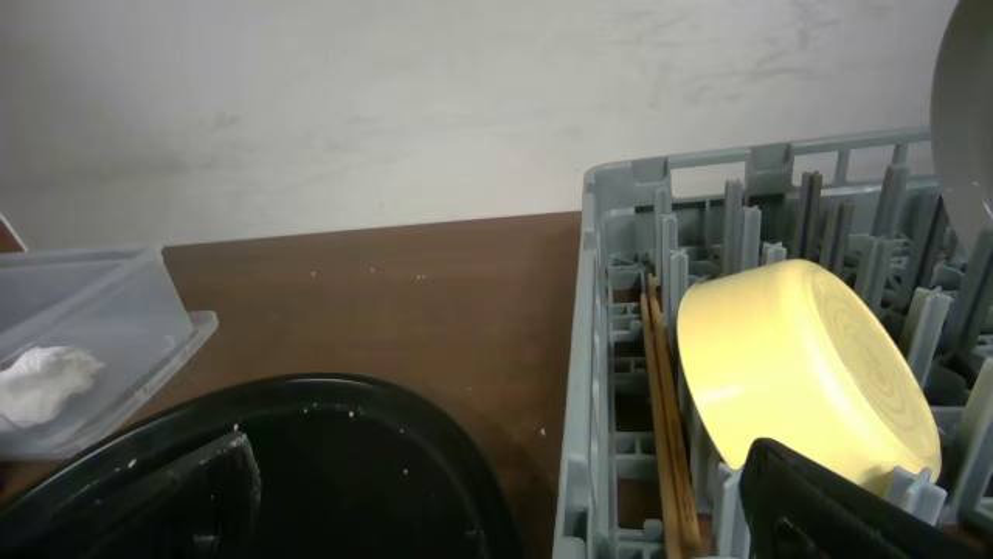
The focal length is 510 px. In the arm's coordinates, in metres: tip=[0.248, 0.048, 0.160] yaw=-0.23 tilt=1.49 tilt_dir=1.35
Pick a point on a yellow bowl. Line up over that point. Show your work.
Yellow bowl: pixel (806, 365)
Going straight down, the gripper lands: below the image
Error right in the image ≈ 0.106 m
Error up in the image ≈ 0.081 m
Image right, in the arm's axes = (cos(yaw), sin(yaw)) = (cos(-0.23), sin(-0.23)) = (0.974, -0.228)
Image up, in the arm's axes = (-sin(yaw), cos(yaw)) = (0.228, 0.974)
Move = error right * image right + error up * image up = 0.106 * (0.974, -0.228) + 0.081 * (0.228, 0.974) = (0.122, 0.055) m
New position = tip + move = (0.248, 0.048) + (0.122, 0.055) = (0.370, 0.103) m
Distance to move = sqrt(0.122^2 + 0.055^2) = 0.134 m
Lined up before the move (within 0.02 m)? 0.134 >= 0.02, so no
